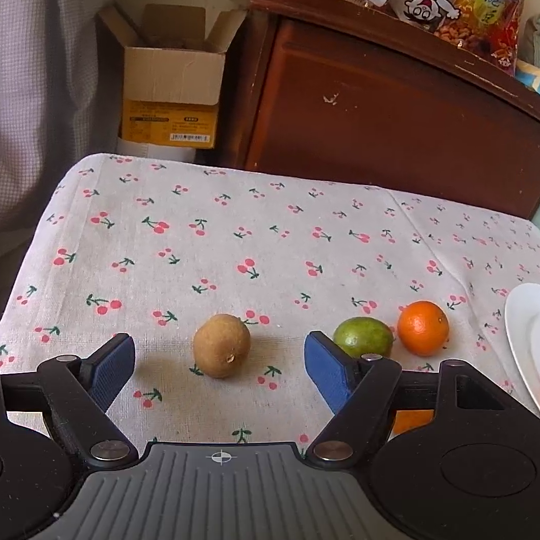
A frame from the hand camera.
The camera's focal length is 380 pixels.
<question>For the green fruit at (359,336) to end up at the patterned fabric at (141,248), does it shift right or left?</question>
<answer>left</answer>
<question>If the brown kiwi-like fruit at (223,338) stays put, which way does the green fruit at (359,336) go to reach it, right or left?</question>
<answer>left</answer>
<question>Which direction, right or left, gets the orange at (421,322) over to the patterned fabric at (141,248)?</question>
<answer>left</answer>
<question>In this wrist-camera shot, is the cardboard box at (172,68) to the right or the left of the green fruit at (359,336)?</question>
<answer>left</answer>
<question>In comparison to the orange at (421,322), how is the cardboard box at (172,68) placed relative to the camera: farther or closer?</question>
<answer>farther</answer>
<question>Taking the green fruit at (359,336) as the reference, is the cardboard box at (172,68) farther or closer from the camera's point of view?</question>
<answer>farther</answer>
<question>Looking at this image, is the brown kiwi-like fruit at (223,338) narrow enough for a gripper whose fingers open to 1.3 centimetres? (yes/no)</question>
<answer>no</answer>
